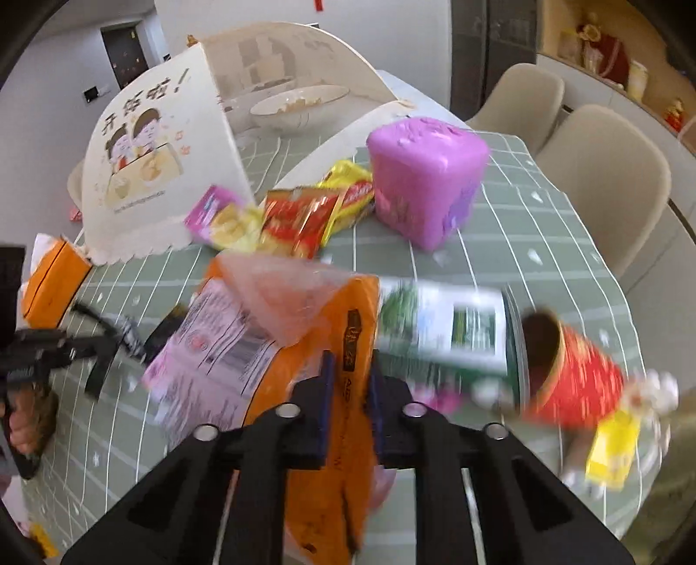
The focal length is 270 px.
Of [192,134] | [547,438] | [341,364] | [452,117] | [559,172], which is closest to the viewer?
[341,364]

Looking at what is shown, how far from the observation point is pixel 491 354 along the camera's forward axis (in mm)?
130

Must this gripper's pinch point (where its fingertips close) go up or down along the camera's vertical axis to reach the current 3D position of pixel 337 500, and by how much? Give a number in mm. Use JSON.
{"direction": "down", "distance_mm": 46}

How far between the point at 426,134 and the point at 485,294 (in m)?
0.123

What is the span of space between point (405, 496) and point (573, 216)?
0.351 metres

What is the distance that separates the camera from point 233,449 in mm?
63

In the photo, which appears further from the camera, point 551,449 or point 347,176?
point 347,176

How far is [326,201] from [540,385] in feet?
0.632

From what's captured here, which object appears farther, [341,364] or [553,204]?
[553,204]

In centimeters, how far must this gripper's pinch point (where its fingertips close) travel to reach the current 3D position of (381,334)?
3.0

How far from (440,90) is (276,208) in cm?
197.1

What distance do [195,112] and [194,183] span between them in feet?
0.292

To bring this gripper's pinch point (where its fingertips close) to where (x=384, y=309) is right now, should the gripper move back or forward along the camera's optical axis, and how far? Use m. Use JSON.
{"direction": "forward", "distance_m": 0.030}

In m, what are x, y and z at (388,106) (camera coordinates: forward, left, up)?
(0.410, -0.075, 0.344)

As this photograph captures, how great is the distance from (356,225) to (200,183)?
187mm

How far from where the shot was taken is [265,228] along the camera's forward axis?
207mm

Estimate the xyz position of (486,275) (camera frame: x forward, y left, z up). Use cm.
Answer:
(20.9, -11.7, 1.4)

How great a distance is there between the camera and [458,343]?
139 mm

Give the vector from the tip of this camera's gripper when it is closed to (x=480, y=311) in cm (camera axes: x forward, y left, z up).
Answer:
(1.8, -7.8, 2.5)

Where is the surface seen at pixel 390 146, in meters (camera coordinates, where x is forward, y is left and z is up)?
(0.168, -0.030, 0.103)

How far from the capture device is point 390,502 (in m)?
0.128

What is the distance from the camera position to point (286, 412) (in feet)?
0.244

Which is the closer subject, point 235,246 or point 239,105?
point 235,246

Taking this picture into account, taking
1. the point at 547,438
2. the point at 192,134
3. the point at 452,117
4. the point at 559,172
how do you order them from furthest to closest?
the point at 559,172 > the point at 452,117 > the point at 192,134 > the point at 547,438

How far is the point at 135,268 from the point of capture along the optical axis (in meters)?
0.269

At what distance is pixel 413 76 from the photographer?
136.0 cm

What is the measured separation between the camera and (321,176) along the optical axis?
0.307 m
